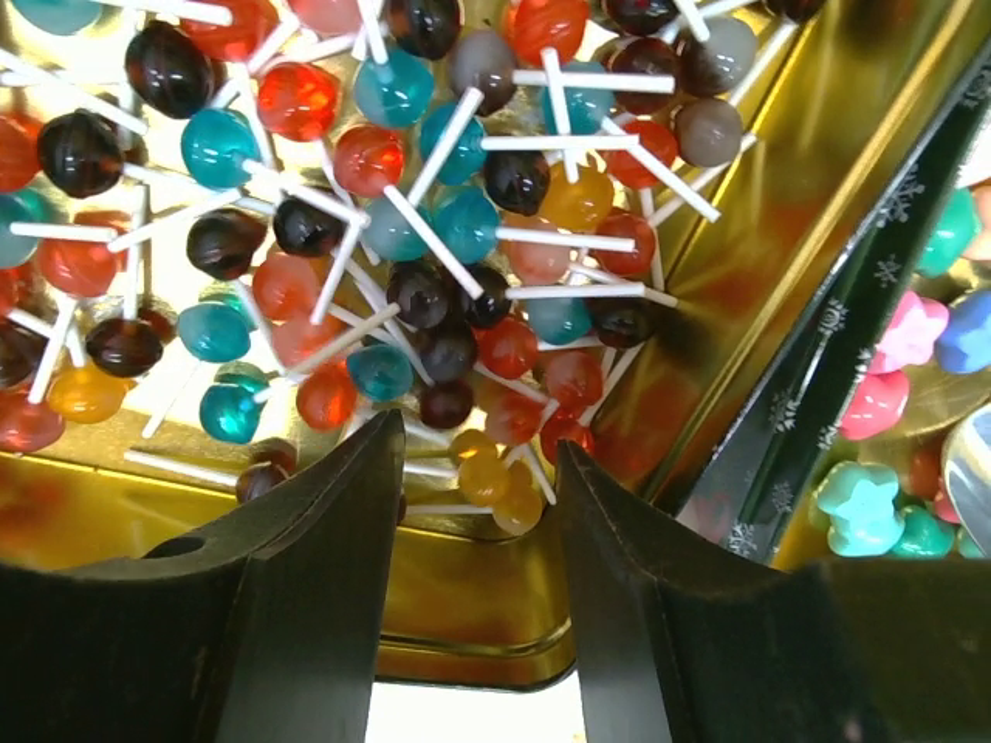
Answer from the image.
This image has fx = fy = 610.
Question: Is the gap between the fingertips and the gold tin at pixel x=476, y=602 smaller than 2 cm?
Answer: No

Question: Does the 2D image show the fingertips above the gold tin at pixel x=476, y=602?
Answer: Yes

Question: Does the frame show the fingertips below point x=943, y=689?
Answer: No

